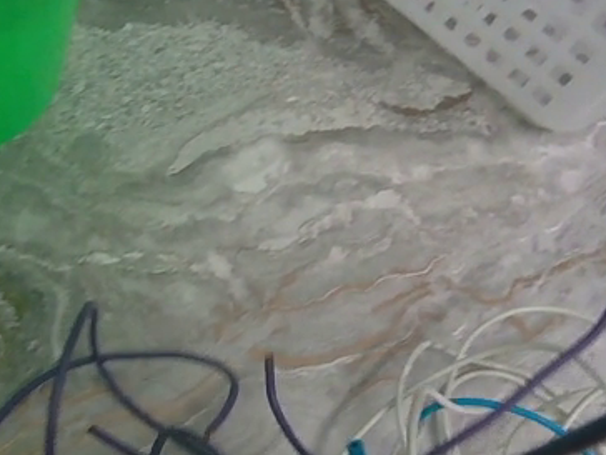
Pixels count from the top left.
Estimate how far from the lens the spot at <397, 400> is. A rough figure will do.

182 mm

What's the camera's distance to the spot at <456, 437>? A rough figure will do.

181 mm

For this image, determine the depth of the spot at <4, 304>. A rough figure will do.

169 mm

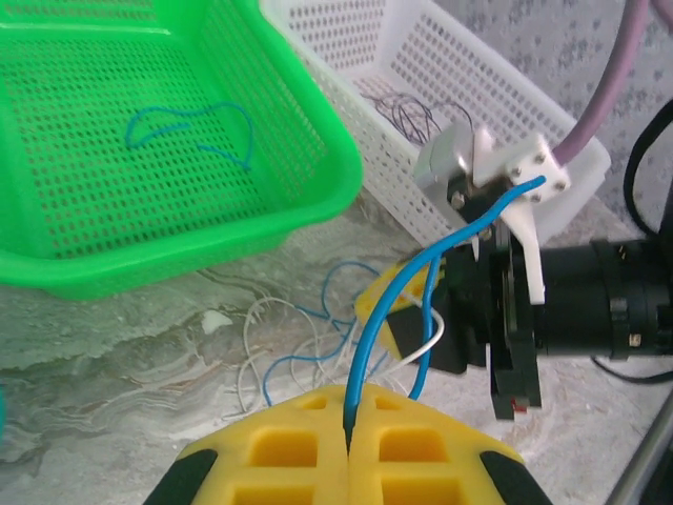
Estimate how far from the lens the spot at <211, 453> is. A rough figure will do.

62 mm

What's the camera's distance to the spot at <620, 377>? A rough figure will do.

423 mm

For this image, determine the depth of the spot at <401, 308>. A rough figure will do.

215 mm

